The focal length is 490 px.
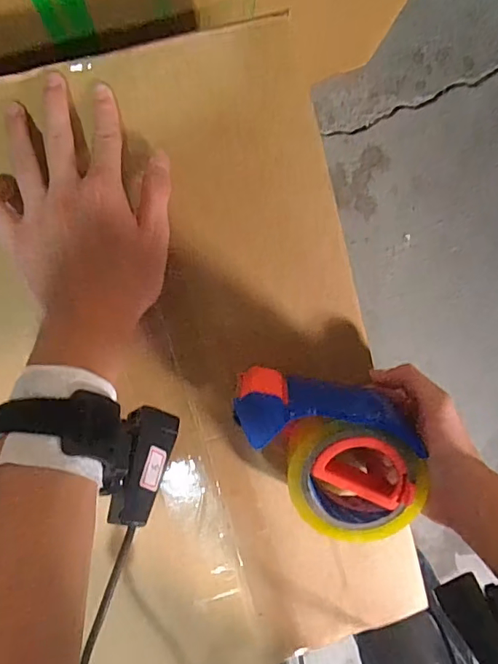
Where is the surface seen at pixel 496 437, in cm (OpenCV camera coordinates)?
(45.2, 19.2, 89.2)

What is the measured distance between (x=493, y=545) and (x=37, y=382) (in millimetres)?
318

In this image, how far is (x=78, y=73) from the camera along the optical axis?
1.157 ft

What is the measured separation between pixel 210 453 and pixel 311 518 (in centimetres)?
9.8

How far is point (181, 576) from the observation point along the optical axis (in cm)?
42.9

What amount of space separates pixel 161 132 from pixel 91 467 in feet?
0.812

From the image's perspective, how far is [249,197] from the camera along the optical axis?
1.275ft

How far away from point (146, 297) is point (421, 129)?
0.655 meters

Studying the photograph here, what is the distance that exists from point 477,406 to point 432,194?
38.6 cm

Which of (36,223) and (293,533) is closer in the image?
(36,223)

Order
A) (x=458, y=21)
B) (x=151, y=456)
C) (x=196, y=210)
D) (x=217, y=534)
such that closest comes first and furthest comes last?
(x=151, y=456), (x=196, y=210), (x=217, y=534), (x=458, y=21)

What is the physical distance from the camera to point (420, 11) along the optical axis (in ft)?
2.455

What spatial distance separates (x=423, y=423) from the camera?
1.225 feet

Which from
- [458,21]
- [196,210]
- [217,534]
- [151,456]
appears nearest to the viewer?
[151,456]

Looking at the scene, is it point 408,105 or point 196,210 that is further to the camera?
point 408,105

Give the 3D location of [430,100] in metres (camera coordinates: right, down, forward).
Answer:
(0.296, -0.377, 0.798)

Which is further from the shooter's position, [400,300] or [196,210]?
[400,300]

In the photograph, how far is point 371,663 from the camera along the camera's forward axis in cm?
62.9

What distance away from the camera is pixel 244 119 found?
0.377 meters

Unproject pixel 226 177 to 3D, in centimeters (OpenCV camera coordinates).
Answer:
(-1.7, -12.1, 38.3)

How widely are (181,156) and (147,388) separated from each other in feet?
0.603

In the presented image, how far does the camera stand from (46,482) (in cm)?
23.3

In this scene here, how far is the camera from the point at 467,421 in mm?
889
